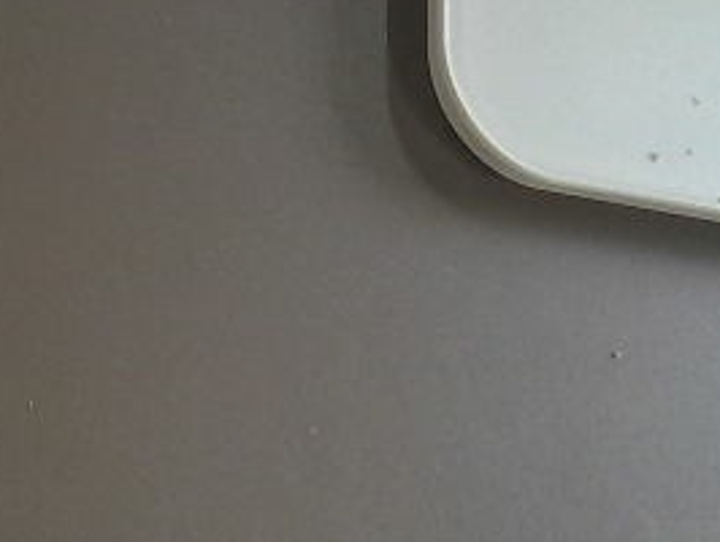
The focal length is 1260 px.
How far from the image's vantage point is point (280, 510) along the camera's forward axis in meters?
0.296

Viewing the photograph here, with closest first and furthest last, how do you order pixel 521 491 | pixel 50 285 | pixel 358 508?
1. pixel 50 285
2. pixel 358 508
3. pixel 521 491

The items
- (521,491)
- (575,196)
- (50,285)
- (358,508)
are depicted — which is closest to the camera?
(50,285)

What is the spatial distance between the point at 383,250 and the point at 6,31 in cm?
10.8

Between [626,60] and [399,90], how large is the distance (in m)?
0.077

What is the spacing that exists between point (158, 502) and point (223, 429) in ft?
0.079

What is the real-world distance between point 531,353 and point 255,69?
0.342 ft

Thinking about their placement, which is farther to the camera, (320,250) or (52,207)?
(320,250)

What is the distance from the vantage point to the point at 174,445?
0.288 m

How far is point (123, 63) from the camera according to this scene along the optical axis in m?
0.308

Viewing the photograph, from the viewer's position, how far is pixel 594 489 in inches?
13.41

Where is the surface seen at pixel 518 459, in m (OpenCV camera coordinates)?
(0.041, 0.049, 0.332)

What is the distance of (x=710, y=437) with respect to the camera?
14.32 inches

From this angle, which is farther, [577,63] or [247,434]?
[577,63]

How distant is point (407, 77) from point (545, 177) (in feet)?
0.148

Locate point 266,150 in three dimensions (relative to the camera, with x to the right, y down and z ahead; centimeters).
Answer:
(-2.4, -3.0, 32.0)

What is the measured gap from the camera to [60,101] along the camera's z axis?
29.7 cm

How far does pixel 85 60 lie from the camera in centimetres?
30.3

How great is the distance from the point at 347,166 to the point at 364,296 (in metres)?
0.034

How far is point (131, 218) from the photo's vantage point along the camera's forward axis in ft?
0.978

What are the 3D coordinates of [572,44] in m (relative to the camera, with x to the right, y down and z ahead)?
(0.059, -0.063, 0.374)

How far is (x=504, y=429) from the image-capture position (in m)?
0.332

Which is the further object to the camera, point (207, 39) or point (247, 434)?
point (207, 39)
